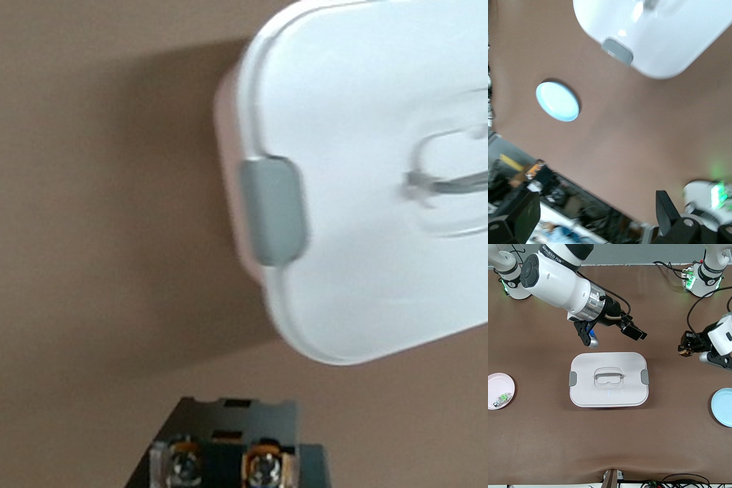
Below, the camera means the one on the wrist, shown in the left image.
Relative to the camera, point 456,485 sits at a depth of 68.2 centimeters.
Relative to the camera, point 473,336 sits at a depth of 65.3 centimeters.
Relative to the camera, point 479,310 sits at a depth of 45.7 centimeters.
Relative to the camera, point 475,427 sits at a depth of 67.6 centimeters.
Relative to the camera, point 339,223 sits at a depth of 40.2 centimeters.
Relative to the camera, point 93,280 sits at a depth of 51.1 centimeters.
